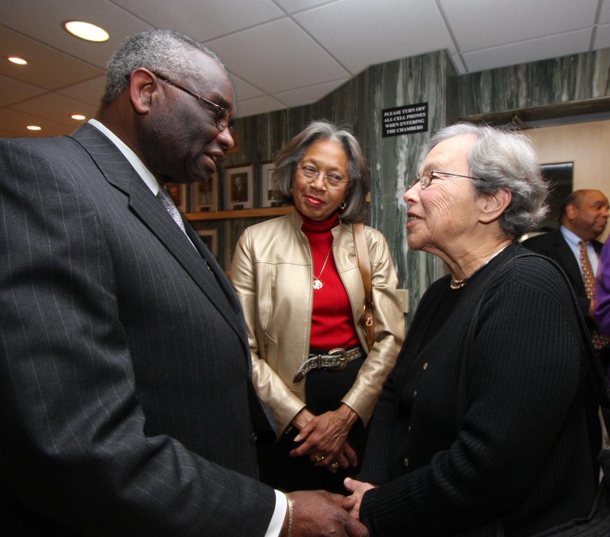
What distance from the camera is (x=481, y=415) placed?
0.88 metres

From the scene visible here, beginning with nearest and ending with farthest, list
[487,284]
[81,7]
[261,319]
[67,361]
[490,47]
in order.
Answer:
[67,361] < [487,284] < [261,319] < [81,7] < [490,47]

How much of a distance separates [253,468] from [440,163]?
1004 mm

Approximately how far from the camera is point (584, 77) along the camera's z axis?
301cm

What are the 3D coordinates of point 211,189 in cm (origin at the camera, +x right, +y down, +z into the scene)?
(-99, -84, 450)

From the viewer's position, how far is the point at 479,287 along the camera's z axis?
1.05 m

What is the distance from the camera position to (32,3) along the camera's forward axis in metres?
2.39

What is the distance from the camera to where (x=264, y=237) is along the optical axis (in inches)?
72.2

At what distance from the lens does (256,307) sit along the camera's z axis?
1741 mm

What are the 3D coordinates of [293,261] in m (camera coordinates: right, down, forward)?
(-0.05, -0.03, 1.79)

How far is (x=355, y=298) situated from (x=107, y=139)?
1158 mm

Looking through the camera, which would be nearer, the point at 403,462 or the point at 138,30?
the point at 403,462

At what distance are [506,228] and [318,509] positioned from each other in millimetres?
893

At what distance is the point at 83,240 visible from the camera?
66cm

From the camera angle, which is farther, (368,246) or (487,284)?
(368,246)

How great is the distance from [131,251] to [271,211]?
3.36 metres

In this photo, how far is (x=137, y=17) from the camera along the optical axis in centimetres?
253

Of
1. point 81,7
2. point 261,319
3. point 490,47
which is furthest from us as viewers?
point 490,47

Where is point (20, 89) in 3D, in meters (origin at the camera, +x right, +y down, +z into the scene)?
(-2.46, -1.55, 3.64)

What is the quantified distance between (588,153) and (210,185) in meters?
3.46

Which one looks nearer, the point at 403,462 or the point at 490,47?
the point at 403,462

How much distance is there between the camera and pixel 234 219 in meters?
4.36

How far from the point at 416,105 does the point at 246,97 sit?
1.56 meters
